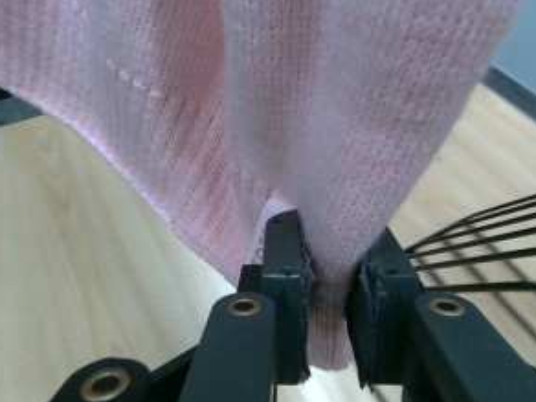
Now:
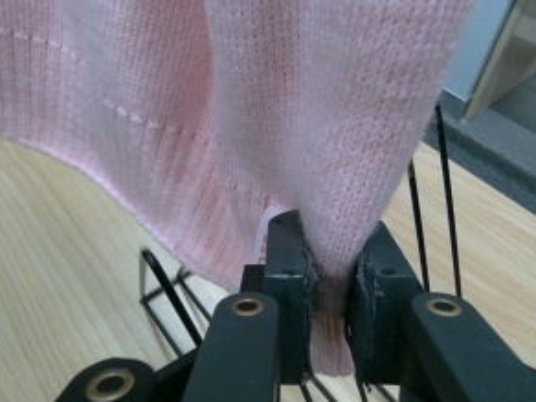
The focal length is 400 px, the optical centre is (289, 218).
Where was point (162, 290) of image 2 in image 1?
hidden
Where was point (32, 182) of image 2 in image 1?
hidden
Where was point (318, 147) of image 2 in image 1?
moved
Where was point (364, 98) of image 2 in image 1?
moved
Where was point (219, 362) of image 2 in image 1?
on the gripper
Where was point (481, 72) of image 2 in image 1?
out of view
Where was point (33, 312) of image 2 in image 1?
[207, 293]
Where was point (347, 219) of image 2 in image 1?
moved
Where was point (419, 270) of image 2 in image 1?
out of view
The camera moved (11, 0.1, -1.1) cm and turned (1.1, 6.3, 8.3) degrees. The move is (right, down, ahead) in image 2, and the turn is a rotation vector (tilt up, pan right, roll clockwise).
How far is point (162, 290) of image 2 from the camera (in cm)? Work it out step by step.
Same point in image 1: hidden, so can't triangulate
Estimated depth ≈ 31.6 cm
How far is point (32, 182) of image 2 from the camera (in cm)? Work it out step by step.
Same point in image 1: hidden, so can't triangulate
Estimated depth ≈ 38.5 cm
